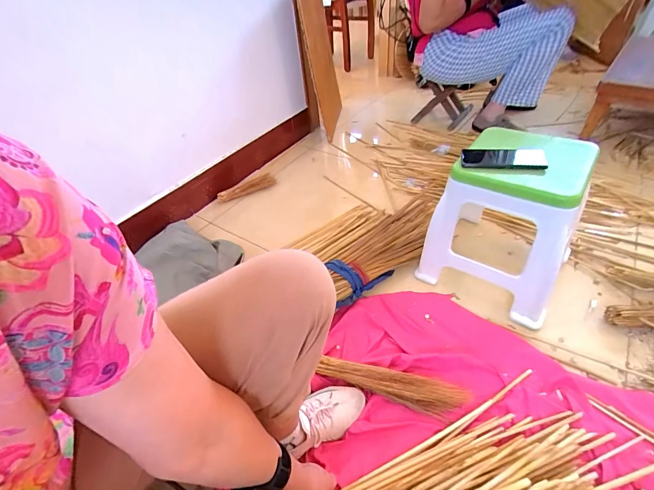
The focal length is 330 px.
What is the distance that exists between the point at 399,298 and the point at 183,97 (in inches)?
36.35

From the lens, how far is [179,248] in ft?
3.383

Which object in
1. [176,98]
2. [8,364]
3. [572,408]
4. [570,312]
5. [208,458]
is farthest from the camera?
[176,98]

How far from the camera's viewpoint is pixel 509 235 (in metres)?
1.015

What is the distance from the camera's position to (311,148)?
1.596 metres

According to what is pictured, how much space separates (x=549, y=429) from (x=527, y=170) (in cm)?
49.9

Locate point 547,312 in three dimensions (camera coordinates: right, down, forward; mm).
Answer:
(530, 161, 796)

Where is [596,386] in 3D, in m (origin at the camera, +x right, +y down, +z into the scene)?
(0.548, 0.288, 0.673)

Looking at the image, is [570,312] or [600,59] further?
[600,59]

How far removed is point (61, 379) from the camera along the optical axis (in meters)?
0.176

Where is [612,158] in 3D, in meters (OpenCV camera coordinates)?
(1.074, -0.324, 1.247)

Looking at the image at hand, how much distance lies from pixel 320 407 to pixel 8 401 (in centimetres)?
53.8

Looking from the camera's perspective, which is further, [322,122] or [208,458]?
[322,122]

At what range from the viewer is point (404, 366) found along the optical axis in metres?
0.721

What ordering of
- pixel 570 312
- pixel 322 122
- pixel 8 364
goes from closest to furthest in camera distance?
pixel 8 364, pixel 570 312, pixel 322 122

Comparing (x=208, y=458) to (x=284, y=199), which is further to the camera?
(x=284, y=199)

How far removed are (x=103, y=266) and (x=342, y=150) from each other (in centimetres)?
145.1

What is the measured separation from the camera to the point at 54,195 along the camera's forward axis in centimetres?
15.9

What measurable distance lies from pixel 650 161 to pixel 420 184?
83.3 centimetres

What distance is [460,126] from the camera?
160.4 centimetres

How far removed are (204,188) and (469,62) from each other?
1177 millimetres

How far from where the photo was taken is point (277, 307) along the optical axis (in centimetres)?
31.7

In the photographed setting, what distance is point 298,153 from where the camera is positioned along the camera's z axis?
155.4 cm
